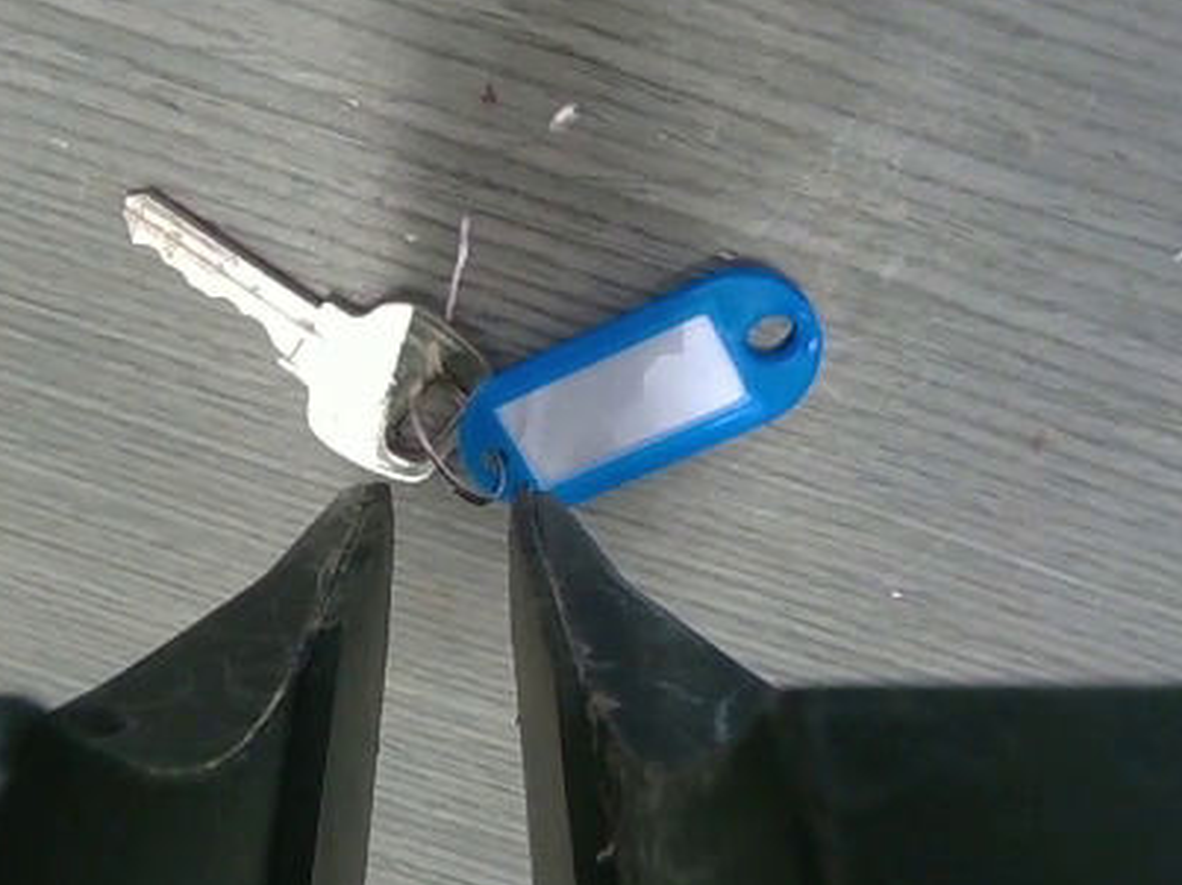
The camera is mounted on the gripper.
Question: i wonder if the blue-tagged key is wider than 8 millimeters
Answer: Yes.

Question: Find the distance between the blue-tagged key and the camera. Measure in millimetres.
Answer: Roughly 143 millimeters.

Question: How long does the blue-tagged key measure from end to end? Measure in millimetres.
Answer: Roughly 49 millimeters.

